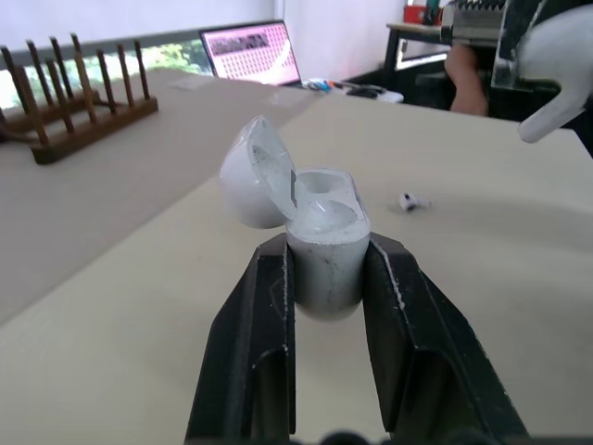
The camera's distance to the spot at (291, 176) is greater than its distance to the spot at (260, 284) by 3.0 cm.
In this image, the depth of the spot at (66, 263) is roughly 24.3 cm.
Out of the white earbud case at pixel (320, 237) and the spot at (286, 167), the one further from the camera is the spot at (286, 167).
